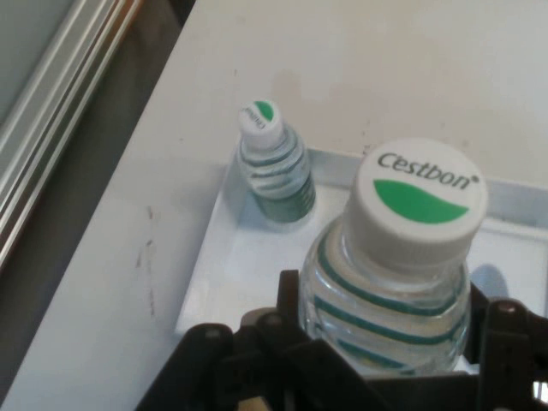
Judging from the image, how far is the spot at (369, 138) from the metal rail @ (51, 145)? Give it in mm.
That's roughly 410 millimeters.
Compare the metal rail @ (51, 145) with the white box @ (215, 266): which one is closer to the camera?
The white box is nearer.
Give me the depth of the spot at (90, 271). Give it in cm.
I'd estimate 55.8 centimeters.
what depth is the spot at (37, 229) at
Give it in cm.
69.3 centimeters or so.
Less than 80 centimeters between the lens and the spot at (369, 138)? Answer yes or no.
Yes.
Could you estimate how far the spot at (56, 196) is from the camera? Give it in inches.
28.8 inches from the camera.
